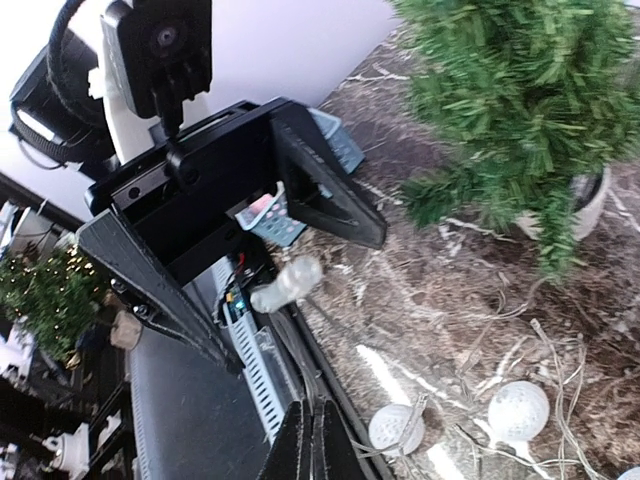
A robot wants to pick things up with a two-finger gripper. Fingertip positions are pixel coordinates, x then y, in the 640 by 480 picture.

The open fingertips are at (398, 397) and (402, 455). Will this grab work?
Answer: Yes

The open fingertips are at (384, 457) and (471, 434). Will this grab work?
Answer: No

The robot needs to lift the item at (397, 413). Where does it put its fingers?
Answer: [[399, 458], [404, 394]]

